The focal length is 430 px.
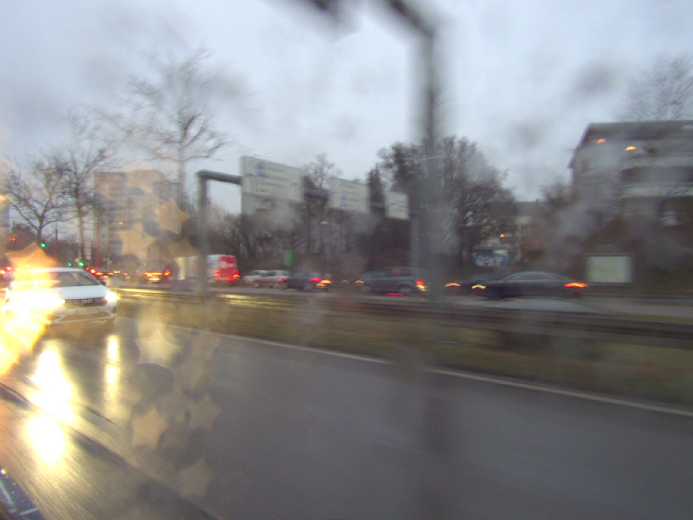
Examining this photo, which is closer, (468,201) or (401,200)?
(401,200)

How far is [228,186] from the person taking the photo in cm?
2280

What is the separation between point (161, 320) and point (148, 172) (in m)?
10.6

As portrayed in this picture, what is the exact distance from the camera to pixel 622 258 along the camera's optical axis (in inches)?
1141

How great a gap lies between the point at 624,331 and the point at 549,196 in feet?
123

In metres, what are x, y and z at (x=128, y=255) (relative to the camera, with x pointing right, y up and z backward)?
(-13.67, 0.31, -26.80)

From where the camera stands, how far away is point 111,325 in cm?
1146

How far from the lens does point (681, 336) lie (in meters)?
5.21

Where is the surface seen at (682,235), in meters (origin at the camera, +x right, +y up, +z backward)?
(27.54, 1.97, -36.06)

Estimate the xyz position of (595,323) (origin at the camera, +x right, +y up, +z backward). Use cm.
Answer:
(333, -82, -587)

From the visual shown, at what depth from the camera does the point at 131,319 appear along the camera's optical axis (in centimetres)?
1221

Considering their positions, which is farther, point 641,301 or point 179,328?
point 641,301

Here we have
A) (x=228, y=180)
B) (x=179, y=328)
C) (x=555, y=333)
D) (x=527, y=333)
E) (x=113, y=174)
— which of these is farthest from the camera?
(x=113, y=174)

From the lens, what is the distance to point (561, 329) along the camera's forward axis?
6054 millimetres

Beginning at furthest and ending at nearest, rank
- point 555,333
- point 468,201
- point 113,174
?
point 468,201 > point 113,174 > point 555,333

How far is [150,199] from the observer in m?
21.0

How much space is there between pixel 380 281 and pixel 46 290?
16354 millimetres

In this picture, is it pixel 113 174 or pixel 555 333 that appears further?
pixel 113 174

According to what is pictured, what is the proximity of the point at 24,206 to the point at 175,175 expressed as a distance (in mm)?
28143

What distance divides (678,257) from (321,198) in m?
25.0

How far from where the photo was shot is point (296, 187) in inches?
999

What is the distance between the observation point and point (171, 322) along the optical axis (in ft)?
36.1

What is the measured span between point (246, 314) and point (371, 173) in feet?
63.9
